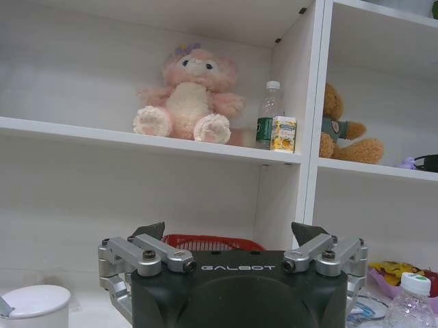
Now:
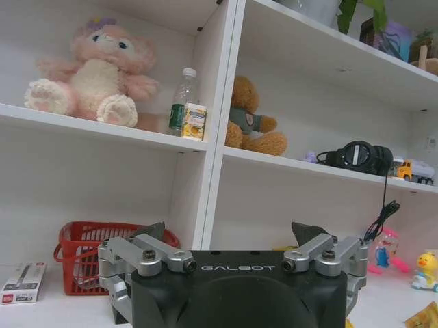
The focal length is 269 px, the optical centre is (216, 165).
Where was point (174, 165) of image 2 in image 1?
[258, 178]
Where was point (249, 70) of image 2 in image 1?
[329, 75]
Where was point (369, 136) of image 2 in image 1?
out of view
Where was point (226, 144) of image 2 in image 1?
[319, 155]
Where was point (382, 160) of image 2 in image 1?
out of view
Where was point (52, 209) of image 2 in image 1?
[149, 223]
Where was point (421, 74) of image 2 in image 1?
out of view
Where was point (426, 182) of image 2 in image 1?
out of view
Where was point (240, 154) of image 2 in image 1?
[333, 165]
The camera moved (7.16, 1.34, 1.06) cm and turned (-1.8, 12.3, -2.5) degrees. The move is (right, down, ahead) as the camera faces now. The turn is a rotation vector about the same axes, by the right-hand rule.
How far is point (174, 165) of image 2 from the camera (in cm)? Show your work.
In image 1: (258, 178)
Lens distortion: small
Corrected for the turn = (258, 178) rotated by (1.8, -12.3, 2.5) degrees = (199, 170)
Parallax in x = 199 - 174 = 25 px
Pixels from centre = 199 - 216 = -17 px
Depth = (focal length * move right - pixels from centre * move ahead) / parallax = (269 * 7.16 - (-17) * 1.06) / 25 = (1926.04 - (-18.02)) / 25 = 1944.06 / 25 = 77.8 cm
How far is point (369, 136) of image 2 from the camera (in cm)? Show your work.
In image 1: out of view, so can't triangulate
Depth by eye: about 106.3 cm
